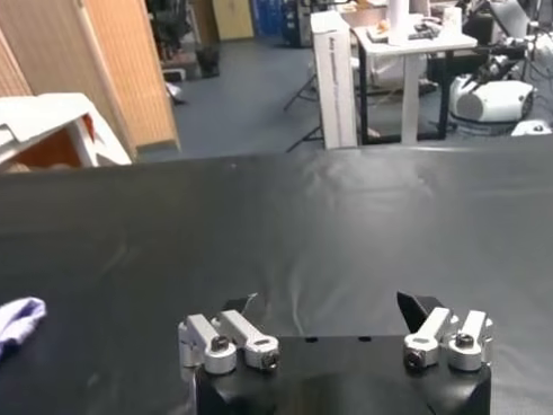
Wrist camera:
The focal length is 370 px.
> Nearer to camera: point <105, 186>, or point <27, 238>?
point <27, 238>
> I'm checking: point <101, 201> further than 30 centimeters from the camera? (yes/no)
yes
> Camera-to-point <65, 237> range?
around 49.5 centimeters
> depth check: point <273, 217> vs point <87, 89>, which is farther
point <87, 89>
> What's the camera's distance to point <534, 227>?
around 36.8 centimeters
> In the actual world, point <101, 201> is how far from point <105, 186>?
around 4.7 centimeters
